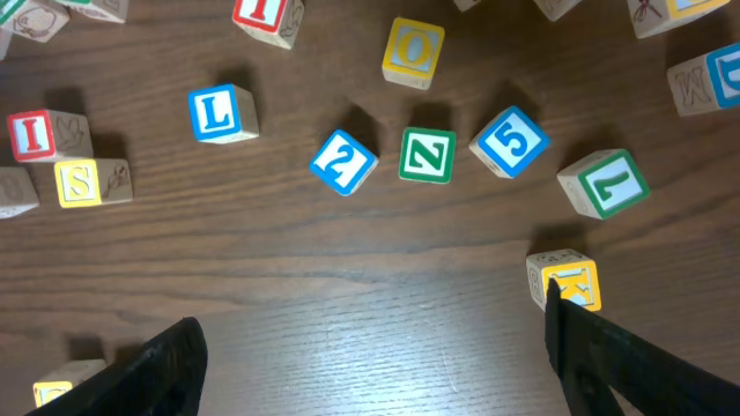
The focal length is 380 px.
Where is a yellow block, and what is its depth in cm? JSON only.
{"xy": [78, 186], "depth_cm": 24.1}
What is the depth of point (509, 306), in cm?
24.9
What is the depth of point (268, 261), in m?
0.264
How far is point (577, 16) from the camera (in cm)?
22.8
